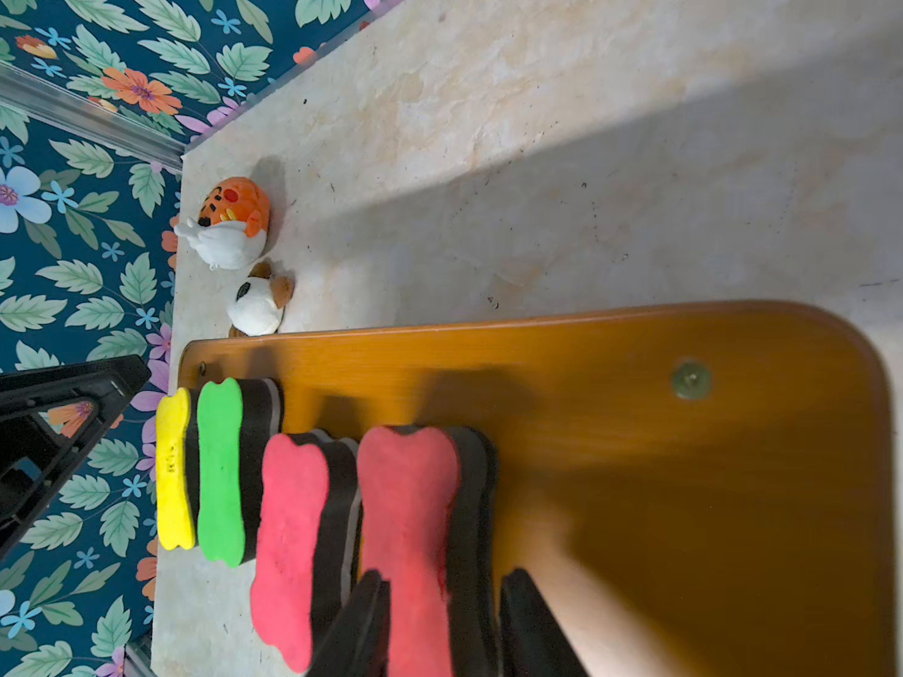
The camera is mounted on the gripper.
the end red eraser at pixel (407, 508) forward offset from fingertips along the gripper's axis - 18 mm.
